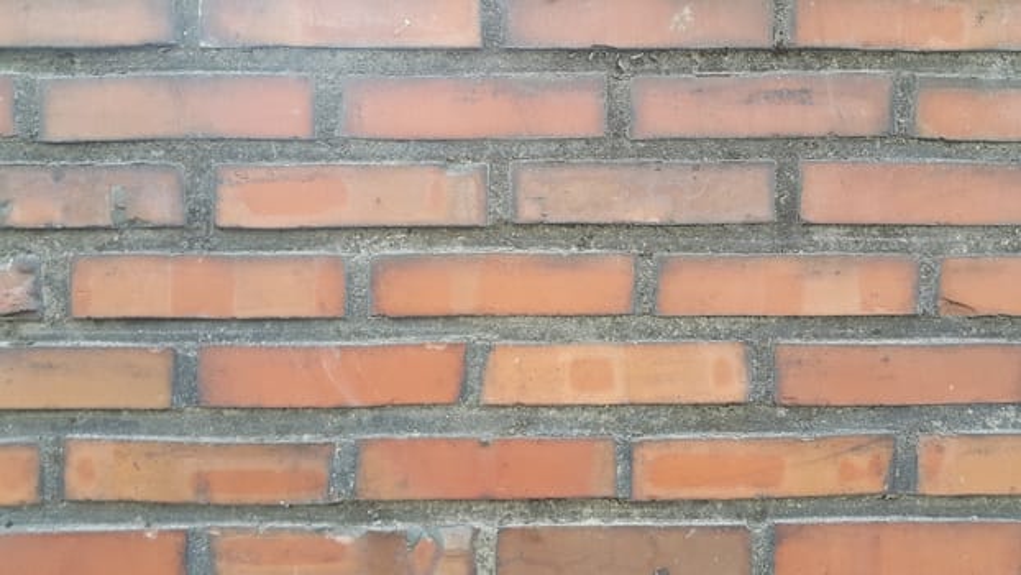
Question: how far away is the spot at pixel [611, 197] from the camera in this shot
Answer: I'd estimate 119.3 centimeters.

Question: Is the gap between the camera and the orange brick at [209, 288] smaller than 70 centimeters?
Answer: no

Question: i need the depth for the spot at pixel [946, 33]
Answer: Estimated at 120.0 centimeters.

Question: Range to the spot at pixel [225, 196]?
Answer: That's 118.3 centimeters.

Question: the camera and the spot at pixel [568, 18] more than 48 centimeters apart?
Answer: yes

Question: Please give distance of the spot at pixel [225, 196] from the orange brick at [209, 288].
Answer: Straight line: 7.6 centimeters.

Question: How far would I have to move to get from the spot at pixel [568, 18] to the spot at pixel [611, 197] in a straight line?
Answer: Estimated: 15.1 centimeters.

